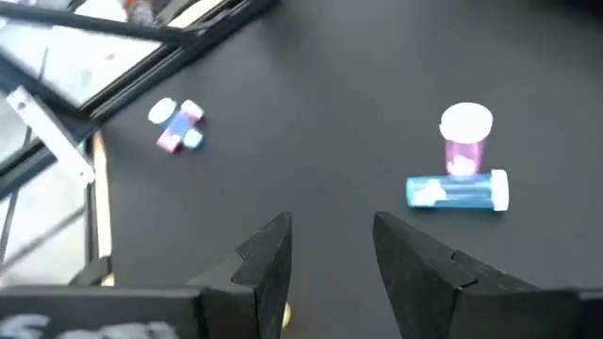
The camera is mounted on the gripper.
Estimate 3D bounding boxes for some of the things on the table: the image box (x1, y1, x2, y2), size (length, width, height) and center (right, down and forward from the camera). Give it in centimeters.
1. small pink bottle: [440, 103, 493, 175]; [2.7, 2.3, 6.1]; [11.1, -1.4, 20.6] cm

